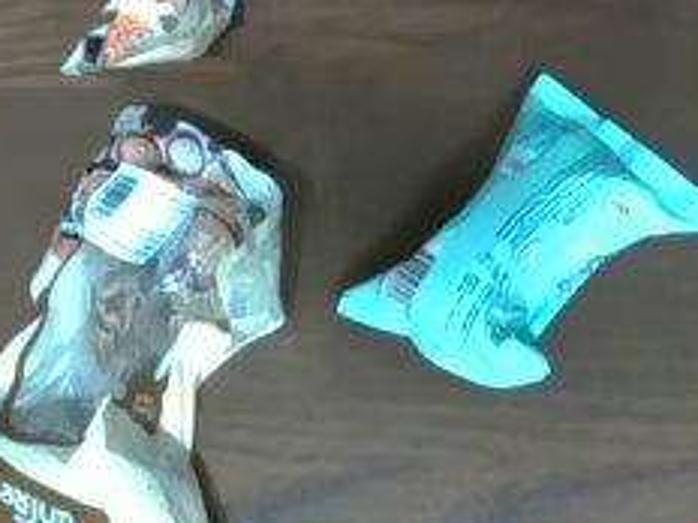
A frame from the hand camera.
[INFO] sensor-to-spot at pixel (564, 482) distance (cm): 39.1
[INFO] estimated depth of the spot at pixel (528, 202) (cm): 37.6
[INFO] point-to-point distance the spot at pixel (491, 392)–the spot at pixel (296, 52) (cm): 17.4
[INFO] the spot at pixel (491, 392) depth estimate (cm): 40.3
